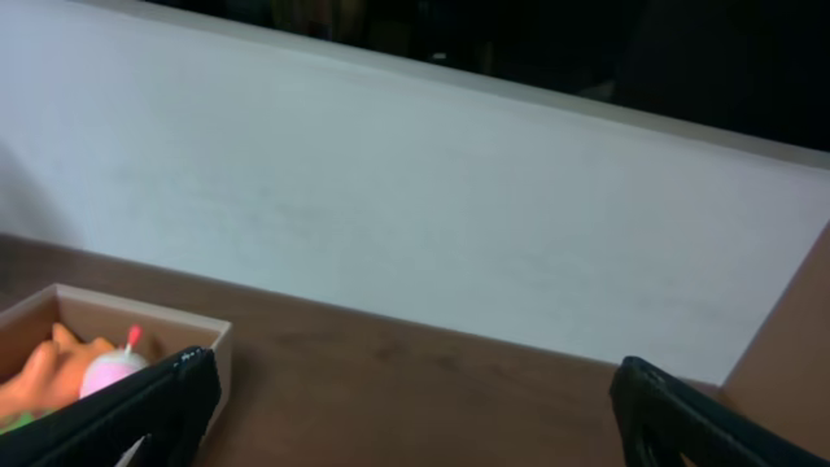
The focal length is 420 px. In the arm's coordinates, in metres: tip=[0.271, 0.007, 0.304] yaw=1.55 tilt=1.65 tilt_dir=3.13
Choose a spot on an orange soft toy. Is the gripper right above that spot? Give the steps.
Orange soft toy: pixel (44, 388)
Spot straight below the gripper: below the image
Offset right in the image ≈ -0.290 m
Offset up in the image ≈ 0.213 m
Image right, in the arm's axes = (cos(yaw), sin(yaw)) = (cos(1.55), sin(1.55)) = (0.021, 1.000)
Image up, in the arm's axes = (-sin(yaw), cos(yaw)) = (-1.000, 0.021)
Move = offset right · image right + offset up · image up = -0.290 · (0.021, 1.000) + 0.213 · (-1.000, 0.021) = (-0.219, -0.286) m
Goal = tip + move = (0.271, 0.007) + (-0.219, -0.286) = (0.052, -0.279) m
Distance to move = √((-0.219)² + (-0.286)²) = 0.360 m
Lined up (within 0.02 m)? 0.360 ≥ 0.02, so no
